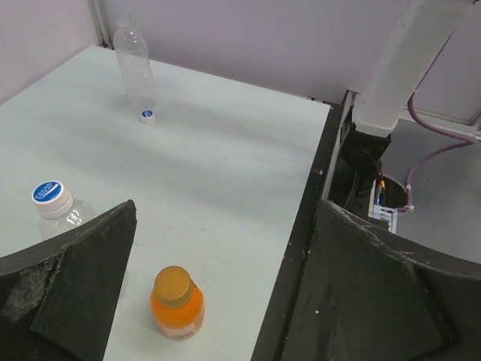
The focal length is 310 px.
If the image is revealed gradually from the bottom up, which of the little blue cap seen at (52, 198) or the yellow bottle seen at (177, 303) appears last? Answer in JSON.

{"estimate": "the little blue cap"}

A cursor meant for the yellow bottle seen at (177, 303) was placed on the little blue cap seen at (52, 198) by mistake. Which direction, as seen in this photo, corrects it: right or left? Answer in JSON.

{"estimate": "right"}

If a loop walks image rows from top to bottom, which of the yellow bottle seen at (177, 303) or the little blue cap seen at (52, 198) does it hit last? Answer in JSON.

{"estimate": "the yellow bottle"}

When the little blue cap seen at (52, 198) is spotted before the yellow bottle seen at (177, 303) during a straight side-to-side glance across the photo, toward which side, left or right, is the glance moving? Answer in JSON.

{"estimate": "right"}

